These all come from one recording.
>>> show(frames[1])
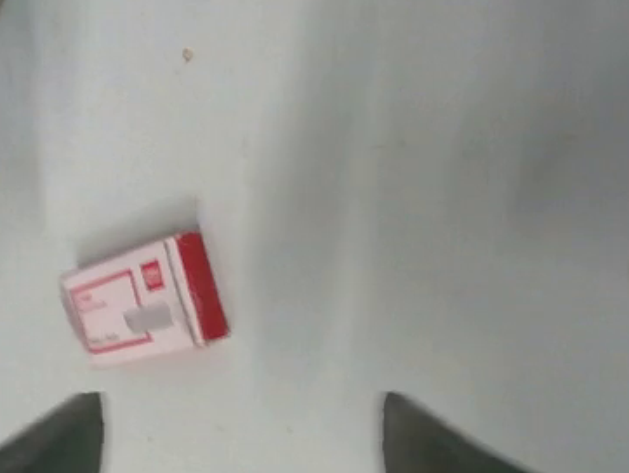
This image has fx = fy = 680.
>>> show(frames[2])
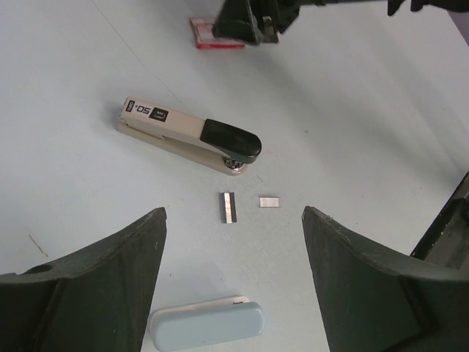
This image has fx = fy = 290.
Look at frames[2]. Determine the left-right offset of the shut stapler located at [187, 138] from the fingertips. Left: 4.8 cm.
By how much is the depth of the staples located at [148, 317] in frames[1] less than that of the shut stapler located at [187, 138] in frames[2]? 4.4 cm.
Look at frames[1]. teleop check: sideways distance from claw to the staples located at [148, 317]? Left: 3.4 cm.
